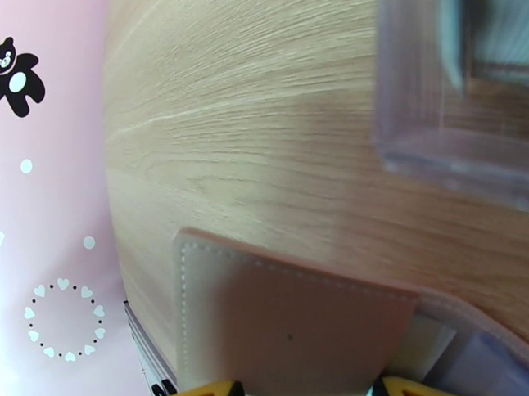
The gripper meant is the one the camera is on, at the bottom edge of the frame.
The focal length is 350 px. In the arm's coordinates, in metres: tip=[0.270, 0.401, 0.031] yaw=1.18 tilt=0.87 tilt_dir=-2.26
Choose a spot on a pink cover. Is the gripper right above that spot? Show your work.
Pink cover: pixel (293, 334)
Spot straight below the gripper: (312, 393)
Gap right in the image ~ 0.000 m
Gap up in the image ~ 0.024 m
Image right, in the arm's axes = (cos(yaw), sin(yaw)) = (cos(1.18), sin(1.18)) = (0.381, 0.925)
Image up, in the arm's axes = (-sin(yaw), cos(yaw)) = (-0.925, 0.381)
Move = gap right * image right + gap up * image up = 0.000 * (0.381, 0.925) + 0.024 * (-0.925, 0.381) = (-0.022, 0.009) m
Goal = tip + move = (0.270, 0.401) + (-0.022, 0.009) = (0.248, 0.410) m
Distance to move = sqrt((-0.022)**2 + 0.009**2) = 0.024 m
Lined up (within 0.02 m)? 0.024 >= 0.02, so no
